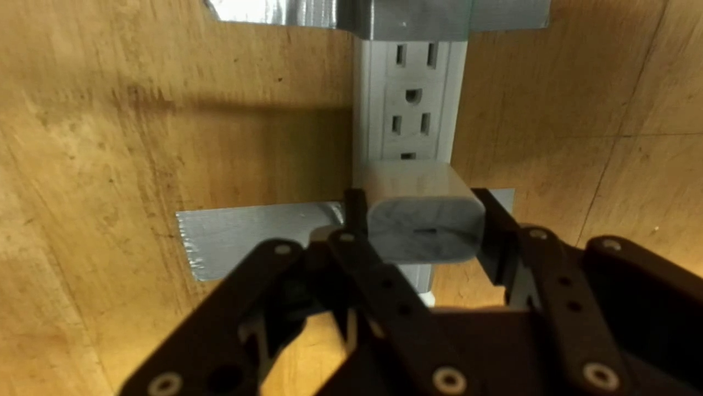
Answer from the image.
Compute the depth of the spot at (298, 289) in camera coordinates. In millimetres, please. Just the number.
115
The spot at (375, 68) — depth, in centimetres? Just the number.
16.3
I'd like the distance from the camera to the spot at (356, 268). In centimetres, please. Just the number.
10.2
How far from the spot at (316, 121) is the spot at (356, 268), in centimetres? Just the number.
11.2
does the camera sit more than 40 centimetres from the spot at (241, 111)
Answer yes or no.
no
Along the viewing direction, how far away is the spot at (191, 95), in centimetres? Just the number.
18.4
